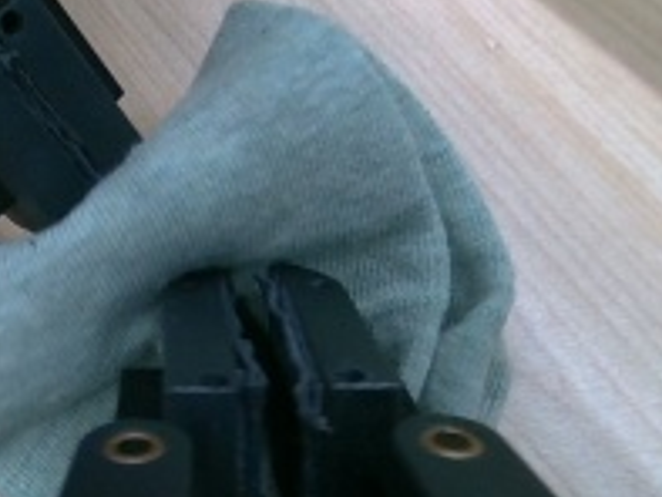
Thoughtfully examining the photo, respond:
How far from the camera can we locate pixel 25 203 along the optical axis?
0.305ft

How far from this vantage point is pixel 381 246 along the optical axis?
92 millimetres

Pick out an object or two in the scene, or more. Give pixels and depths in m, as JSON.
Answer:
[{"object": "cloth", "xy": [280, 176], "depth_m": 0.085}]

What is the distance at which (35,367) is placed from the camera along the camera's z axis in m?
0.081

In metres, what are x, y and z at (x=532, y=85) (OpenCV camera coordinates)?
(0.038, -0.031, 0.153)

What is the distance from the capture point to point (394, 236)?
92 mm

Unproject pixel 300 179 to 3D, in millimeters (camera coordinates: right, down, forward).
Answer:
(-4, -8, 86)

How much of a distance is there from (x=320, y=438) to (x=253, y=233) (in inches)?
1.09

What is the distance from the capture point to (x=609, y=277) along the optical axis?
139 mm

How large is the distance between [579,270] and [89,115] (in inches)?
3.51

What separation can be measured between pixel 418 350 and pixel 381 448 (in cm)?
2.7

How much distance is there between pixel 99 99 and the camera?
96 mm

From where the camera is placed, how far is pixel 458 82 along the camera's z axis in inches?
6.00

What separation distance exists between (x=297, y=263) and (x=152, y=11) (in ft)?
0.291

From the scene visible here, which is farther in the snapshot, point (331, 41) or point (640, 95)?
point (640, 95)

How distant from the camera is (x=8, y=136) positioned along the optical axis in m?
0.087

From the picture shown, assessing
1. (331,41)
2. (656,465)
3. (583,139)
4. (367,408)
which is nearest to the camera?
(367,408)

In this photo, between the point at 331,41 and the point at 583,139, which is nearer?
the point at 331,41
